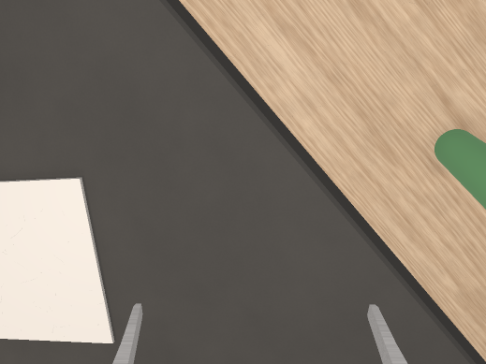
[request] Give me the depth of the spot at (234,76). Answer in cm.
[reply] 21.7
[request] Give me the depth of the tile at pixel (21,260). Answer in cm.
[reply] 25.8
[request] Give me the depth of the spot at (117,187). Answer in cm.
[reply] 23.7
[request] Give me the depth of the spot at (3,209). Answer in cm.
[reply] 25.0
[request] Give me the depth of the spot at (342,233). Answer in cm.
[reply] 22.4
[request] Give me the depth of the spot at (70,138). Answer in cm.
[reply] 23.3
